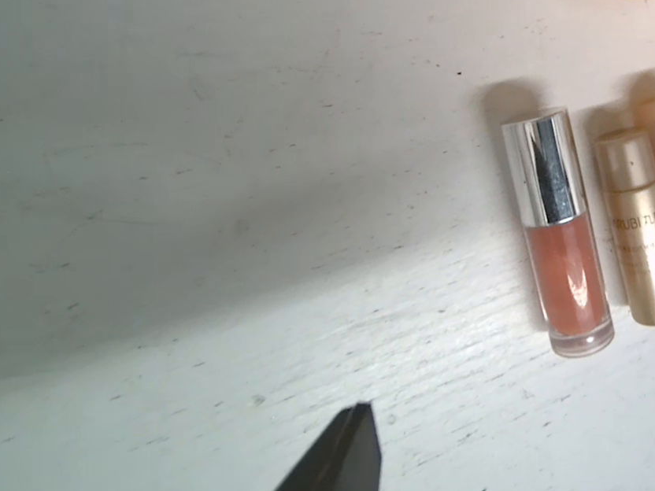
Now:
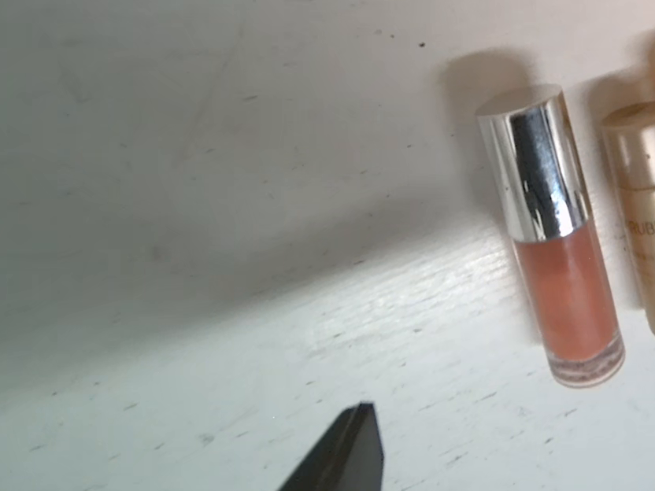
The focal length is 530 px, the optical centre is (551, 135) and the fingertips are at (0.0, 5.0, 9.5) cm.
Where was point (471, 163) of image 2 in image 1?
[493, 168]
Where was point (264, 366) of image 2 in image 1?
[314, 335]
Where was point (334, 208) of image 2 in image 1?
[383, 198]
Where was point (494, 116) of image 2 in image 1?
[514, 124]
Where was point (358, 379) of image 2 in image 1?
[390, 353]
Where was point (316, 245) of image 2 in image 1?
[367, 229]
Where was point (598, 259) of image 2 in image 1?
[592, 245]
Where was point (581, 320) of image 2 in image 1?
[578, 299]
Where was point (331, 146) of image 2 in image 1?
[385, 148]
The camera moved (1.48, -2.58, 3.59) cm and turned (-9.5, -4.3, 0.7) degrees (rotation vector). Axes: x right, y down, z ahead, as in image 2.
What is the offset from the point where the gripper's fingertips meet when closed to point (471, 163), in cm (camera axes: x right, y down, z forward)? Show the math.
Match in image 1: (493, 168)
Lens distortion: small
Corrected for the turn = (493, 168) rotated by (9.5, 4.3, -0.7) degrees = (533, 80)
Parallax in y = 80 - 163 = -83 px
Pixels from centre = 80 - 135 = -55 px
Depth = (focal length × move down - pixels from centre × move ahead) / parallax = (530 × (-2.58) - (-55) × 3.59) / (-83) = (-1367.4 - (-197.45)) / (-83) = -1169.95 / (-83) = 14.1 cm
Right of the camera = (x - centre x) × depth / focal length = (471 - 551) × 14.1 / 530 = -2.1 cm
Down from the camera = (y - centre y) × depth / focal length = (163 - 135) × 14.1 / 530 = 0.7 cm
From the fingertips = (right, down, depth) - fingertips = (-2.1, 0.7, 14.1) - (0.0, 5.0, 9.5) = (-2.1, -4.3, 4.6) cm
Between the fingers? no
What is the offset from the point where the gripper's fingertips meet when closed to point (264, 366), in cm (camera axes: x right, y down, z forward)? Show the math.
Match in image 1: (314, 335)
Lens distortion: small
Corrected for the turn = (314, 335) rotated by (9.5, 4.3, -0.7) degrees = (372, 238)
Parallax in y = 238 - 366 = -128 px
Pixels from centre = 238 - 135 = 103 px
Depth = (focal length × move down - pixels from centre × move ahead) / parallax = (530 × (-2.58) - 103 × 3.59) / (-128) = (-1367.4 - 369.77) / (-128) = -1737.17 / (-128) = 13.6 cm
Right of the camera ≈ -7.4 cm
Down from the camera ≈ 5.5 cm
From the fingertips = (right, down, depth) - fingertips = (-7.4, 5.5, 13.6) - (0.0, 5.0, 9.5) = (-7.4, 0.5, 4.1) cm
Between the fingers? no
